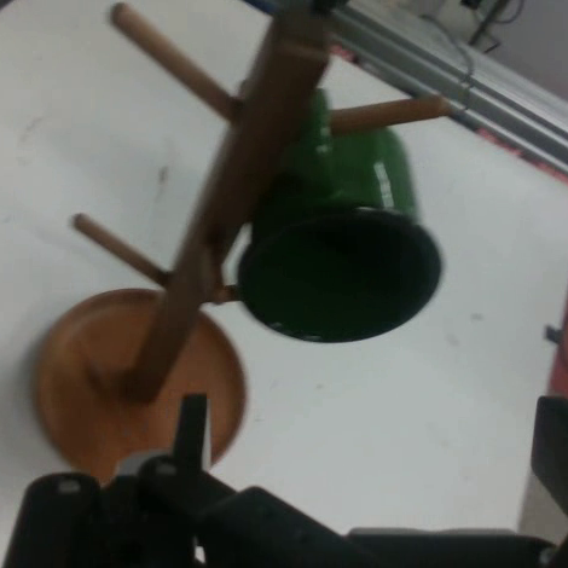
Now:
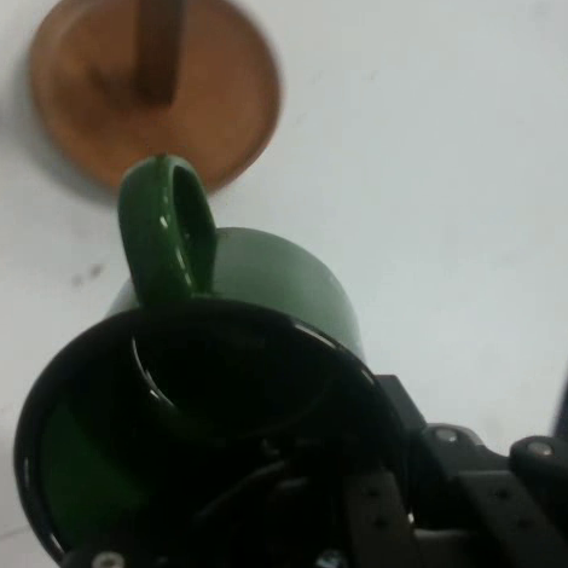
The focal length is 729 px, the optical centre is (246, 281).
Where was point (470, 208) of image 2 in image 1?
[405, 513]
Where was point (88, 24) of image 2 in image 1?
[89, 333]
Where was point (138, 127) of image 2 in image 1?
[122, 424]
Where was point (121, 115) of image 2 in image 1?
[108, 412]
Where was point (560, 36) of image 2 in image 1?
[470, 366]
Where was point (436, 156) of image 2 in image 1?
[375, 463]
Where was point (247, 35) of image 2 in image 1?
[220, 350]
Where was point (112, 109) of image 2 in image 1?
[101, 406]
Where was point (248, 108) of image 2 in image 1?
[218, 411]
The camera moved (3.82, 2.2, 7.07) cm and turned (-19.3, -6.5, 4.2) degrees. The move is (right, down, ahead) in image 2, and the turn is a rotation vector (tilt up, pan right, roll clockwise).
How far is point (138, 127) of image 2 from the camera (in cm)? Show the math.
Match in image 1: (122, 424)
Lens distortion: small
Without the rotation = (122, 424) rotated by (19.3, 6.5, -4.2) degrees = (209, 181)
Disparity in x = 209 - 138 = 71 px
Pixels from centre = 209 - 246 = -37 px
Depth = (focal length * move right - pixels from centre * move ahead) / disparity = (729 * 3.82 - (-37) * 7.07) / 71 = (2784.78 - (-261.59)) / 71 = 3046.37 / 71 = 42.9 cm
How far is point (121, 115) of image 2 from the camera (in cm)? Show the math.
Match in image 1: (108, 412)
Lens distortion: small
Without the rotation = (108, 412) rotated by (19.3, 6.5, -4.2) degrees = (194, 171)
Disparity in x = 194 - 121 = 73 px
Pixels from centre = 194 - 246 = -52 px
Depth = (focal length * move right - pixels from centre * move ahead) / disparity = (729 * 3.82 - (-52) * 7.07) / 73 = (2784.78 - (-367.64)) / 73 = 3152.42 / 73 = 43.2 cm
